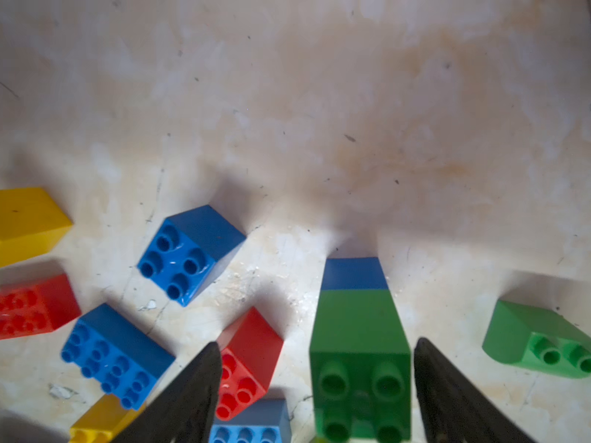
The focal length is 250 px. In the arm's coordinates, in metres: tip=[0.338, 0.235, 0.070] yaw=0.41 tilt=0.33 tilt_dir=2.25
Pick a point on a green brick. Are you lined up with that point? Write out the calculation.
Green brick: pixel (358, 333)
Where the gripper would land: (314, 359)
Error right in the image ≈ 0.015 m
Error up in the image ≈ 0.017 m
Image right, in the arm's axes = (cos(yaw), sin(yaw)) = (cos(0.41), sin(0.41)) = (0.917, 0.399)
Image up, in the arm's axes = (-sin(yaw), cos(yaw)) = (-0.399, 0.917)
Move = error right × image right + error up × image up = 0.015 × (0.917, 0.399) + 0.017 × (-0.399, 0.917) = (0.007, 0.022) m
Goal = tip + move = (0.338, 0.235) + (0.007, 0.022) = (0.345, 0.257) m
Distance to move = √(0.007² + 0.022²) = 0.023 m
Lined up (within 0.02 m)? 0.023 ≥ 0.02, so no
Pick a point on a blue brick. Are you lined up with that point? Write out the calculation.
Blue brick: pixel (352, 274)
Where the gripper would land: (314, 359)
Error right in the image ≈ 0.016 m
Error up in the image ≈ 0.019 m
Image right, in the arm's axes = (cos(yaw), sin(yaw)) = (cos(0.41), sin(0.41)) = (0.917, 0.399)
Image up, in the arm's axes = (-sin(yaw), cos(yaw)) = (-0.399, 0.917)
Move = error right × image right + error up × image up = 0.016 × (0.917, 0.399) + 0.019 × (-0.399, 0.917) = (0.007, 0.024) m
Goal = tip + move = (0.338, 0.235) + (0.007, 0.024) = (0.345, 0.259) m
Distance to move = √(0.007² + 0.024²) = 0.025 m
Lined up (within 0.02 m)? 0.025 ≥ 0.02, so no
